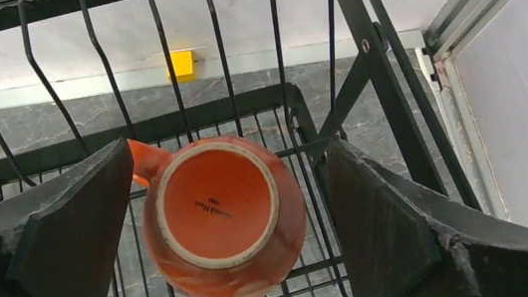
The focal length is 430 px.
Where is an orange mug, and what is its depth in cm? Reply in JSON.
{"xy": [224, 203], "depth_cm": 12.7}
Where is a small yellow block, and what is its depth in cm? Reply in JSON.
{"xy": [186, 69], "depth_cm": 41.9}
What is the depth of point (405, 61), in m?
0.120
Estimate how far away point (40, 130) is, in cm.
41.3
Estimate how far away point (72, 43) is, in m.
0.385
